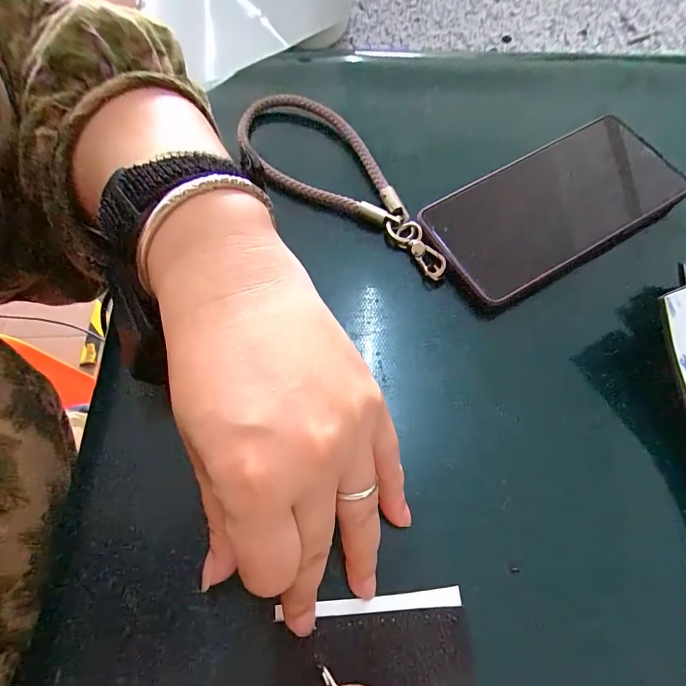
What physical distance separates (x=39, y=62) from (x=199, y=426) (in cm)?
18.5

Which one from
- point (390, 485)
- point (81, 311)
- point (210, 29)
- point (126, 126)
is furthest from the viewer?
point (81, 311)

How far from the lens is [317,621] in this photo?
17.2 cm

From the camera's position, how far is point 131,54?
0.199 m

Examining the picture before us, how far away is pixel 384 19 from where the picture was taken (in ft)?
1.361

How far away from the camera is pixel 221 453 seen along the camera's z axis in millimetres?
120

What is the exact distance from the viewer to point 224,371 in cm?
12.9

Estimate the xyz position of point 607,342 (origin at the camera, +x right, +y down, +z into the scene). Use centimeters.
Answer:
(17.1, 0.1, 25.7)

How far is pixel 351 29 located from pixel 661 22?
0.983 feet

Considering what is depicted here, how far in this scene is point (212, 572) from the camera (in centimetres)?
15.6

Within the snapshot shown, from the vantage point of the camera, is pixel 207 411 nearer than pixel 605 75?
Yes

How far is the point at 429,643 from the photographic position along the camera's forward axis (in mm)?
170

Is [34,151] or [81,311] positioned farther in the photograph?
[81,311]

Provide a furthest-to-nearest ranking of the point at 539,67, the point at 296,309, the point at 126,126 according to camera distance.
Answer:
the point at 539,67, the point at 126,126, the point at 296,309

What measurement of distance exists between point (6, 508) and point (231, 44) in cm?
38.0

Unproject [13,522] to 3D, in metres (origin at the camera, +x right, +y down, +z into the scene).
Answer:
(-0.151, 0.083, 0.178)

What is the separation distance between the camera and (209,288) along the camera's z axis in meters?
0.141

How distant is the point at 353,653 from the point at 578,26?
55.1cm

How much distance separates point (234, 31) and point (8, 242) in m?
0.251

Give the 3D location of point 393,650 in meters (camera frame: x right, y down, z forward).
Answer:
(0.023, 0.138, 0.169)

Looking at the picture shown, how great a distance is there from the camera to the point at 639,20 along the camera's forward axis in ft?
1.340

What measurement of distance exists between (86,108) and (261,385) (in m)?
0.159
